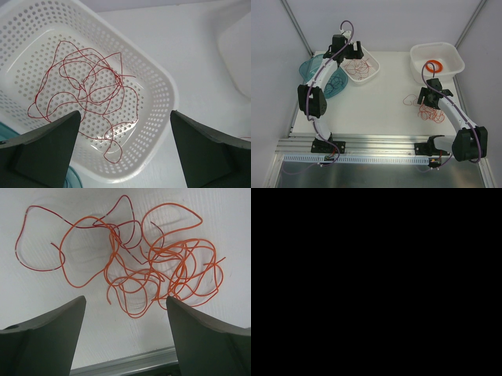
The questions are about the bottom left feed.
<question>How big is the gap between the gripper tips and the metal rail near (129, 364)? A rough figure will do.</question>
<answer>roughly 21 centimeters</answer>
